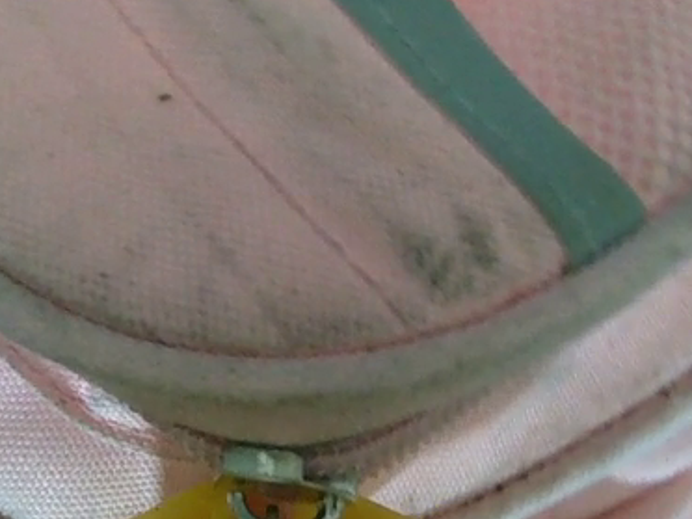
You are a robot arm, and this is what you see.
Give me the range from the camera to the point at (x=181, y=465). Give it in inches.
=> 3.7 inches
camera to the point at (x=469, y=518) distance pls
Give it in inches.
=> 4.3 inches
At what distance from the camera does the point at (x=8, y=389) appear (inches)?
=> 3.5 inches
